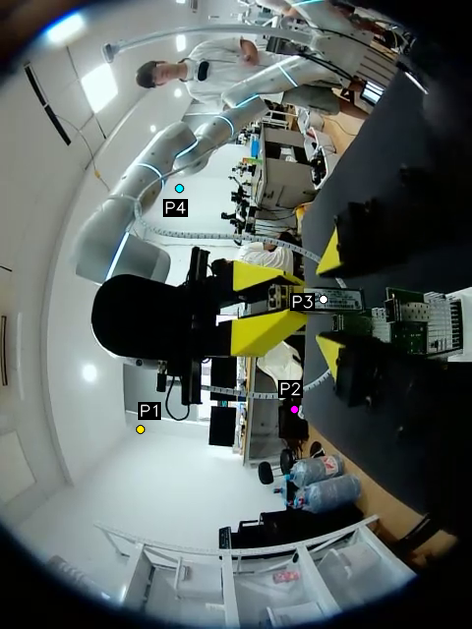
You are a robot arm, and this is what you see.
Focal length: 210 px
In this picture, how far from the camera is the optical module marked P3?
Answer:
0.1 metres
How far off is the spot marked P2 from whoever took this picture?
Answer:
2.3 metres
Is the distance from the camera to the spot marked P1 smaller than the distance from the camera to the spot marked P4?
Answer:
yes
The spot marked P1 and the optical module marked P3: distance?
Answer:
3.7 metres
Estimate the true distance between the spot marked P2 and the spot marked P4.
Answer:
3.9 metres
